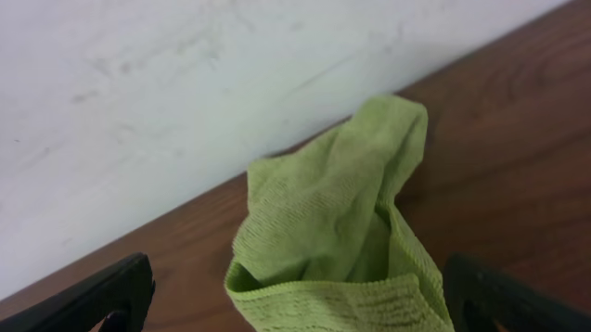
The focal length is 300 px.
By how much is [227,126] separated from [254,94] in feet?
0.129

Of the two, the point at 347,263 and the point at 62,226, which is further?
the point at 62,226

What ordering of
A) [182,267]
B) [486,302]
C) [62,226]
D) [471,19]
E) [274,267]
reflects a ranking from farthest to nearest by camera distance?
[62,226] → [182,267] → [471,19] → [274,267] → [486,302]

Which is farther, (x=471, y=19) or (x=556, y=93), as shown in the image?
(x=471, y=19)

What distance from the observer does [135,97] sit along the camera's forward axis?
22.7 cm

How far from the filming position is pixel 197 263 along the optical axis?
264mm

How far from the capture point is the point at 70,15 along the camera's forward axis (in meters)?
0.181

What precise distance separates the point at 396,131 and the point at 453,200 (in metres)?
0.061

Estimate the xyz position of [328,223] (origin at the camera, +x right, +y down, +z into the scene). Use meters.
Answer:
(0.020, 0.035, 0.180)

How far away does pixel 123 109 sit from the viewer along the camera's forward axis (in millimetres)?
232

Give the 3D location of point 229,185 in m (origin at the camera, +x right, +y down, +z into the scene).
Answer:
(-0.065, 0.020, 0.299)

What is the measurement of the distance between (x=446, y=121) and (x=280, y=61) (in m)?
0.138

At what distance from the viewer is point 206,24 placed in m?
0.200

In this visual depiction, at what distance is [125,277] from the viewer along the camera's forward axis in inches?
3.17

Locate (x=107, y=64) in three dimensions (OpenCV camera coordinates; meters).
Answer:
(-0.131, -0.070, 0.206)

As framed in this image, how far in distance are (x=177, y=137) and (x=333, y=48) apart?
15.0 centimetres

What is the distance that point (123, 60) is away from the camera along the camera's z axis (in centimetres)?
20.6

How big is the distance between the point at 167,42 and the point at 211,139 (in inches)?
3.56

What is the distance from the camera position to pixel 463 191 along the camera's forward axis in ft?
0.666

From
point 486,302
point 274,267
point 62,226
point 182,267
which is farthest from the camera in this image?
point 62,226

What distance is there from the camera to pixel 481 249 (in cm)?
18.0

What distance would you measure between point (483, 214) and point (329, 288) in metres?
0.114

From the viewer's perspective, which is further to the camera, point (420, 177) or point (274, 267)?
point (420, 177)
